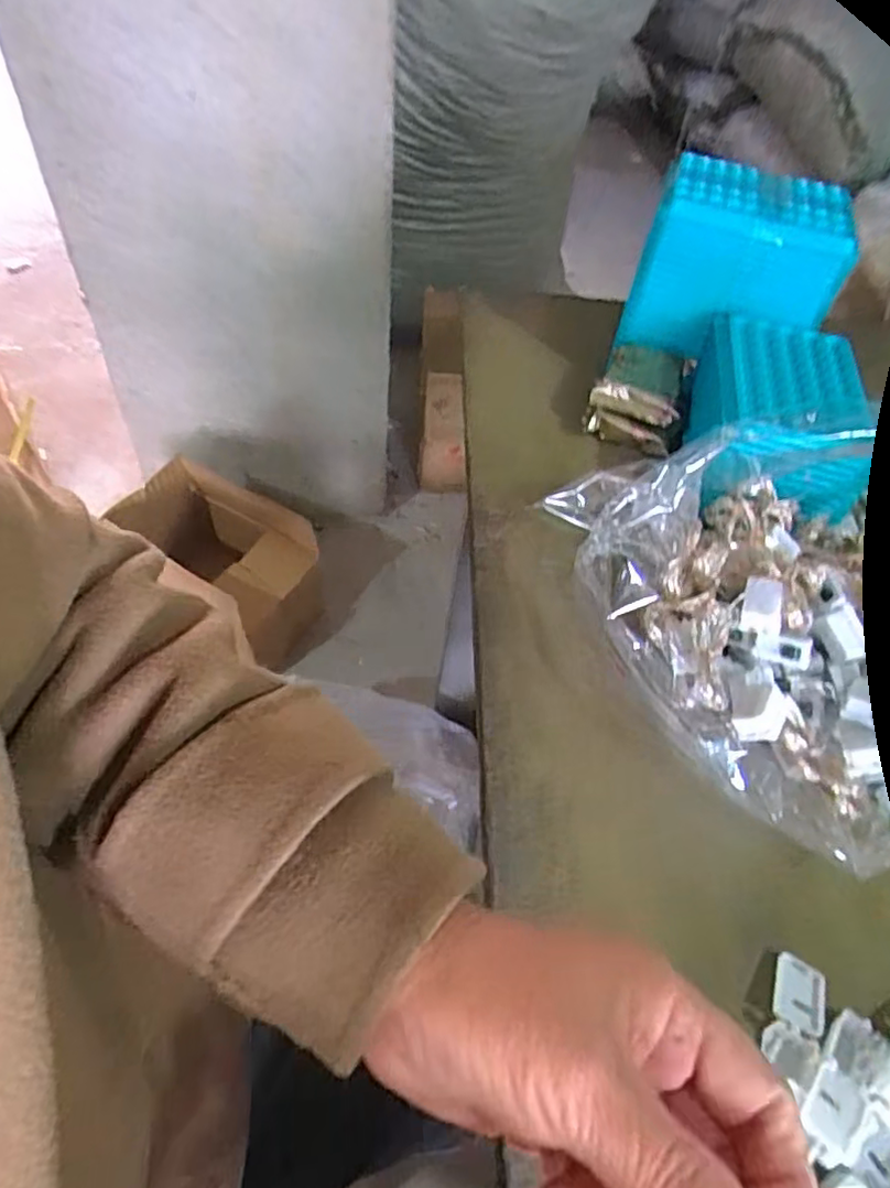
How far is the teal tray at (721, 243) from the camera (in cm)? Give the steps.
Endpoints: (644, 245), (840, 291)
Real size ≈ 14.1 cm
Size in the image = √((840 - 644)² + (291 - 245)²) = 201 px
Focal length ≈ 700 px
Depth = focal length × real size / size in the image = 700 × 14.1 / 201 = 49.1 cm
